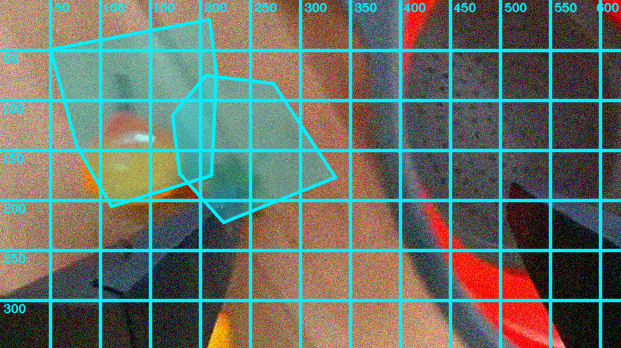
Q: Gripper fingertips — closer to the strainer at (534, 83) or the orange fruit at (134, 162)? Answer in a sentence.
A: Of the two candidates, the strainer at (534, 83) and the orange fruit at (134, 162), the one nearest the TCP is the orange fruit.
